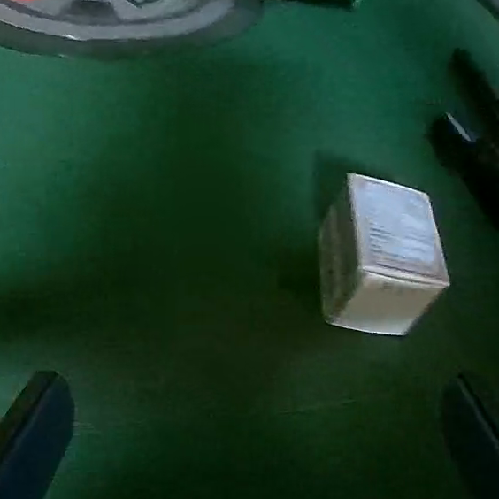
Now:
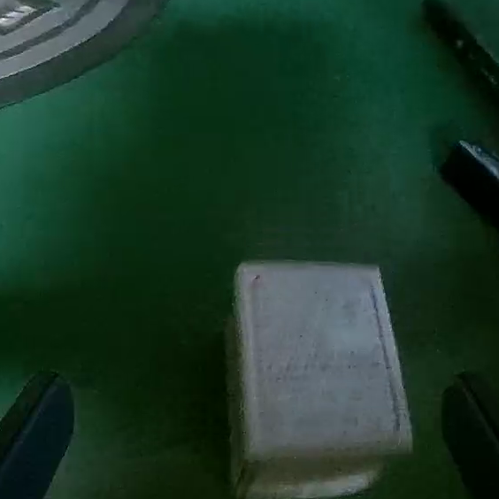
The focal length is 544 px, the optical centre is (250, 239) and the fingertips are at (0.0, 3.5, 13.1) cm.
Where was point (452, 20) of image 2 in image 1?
[474, 69]
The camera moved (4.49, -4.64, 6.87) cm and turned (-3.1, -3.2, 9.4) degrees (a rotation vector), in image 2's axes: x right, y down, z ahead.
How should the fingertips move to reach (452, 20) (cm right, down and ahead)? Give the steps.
In image 1: (474, 69)
Lens distortion: too large to triangulate
Depth ≈ 26.4 cm
Right of the camera ≈ 10.9 cm
Down from the camera ≈ -11.9 cm
Offset = (right, down, depth) - fingertips = (10.9, -11.9, 26.4) - (0.0, 3.5, 13.1) = (10.9, -15.4, 13.3) cm
Between the fingers? no
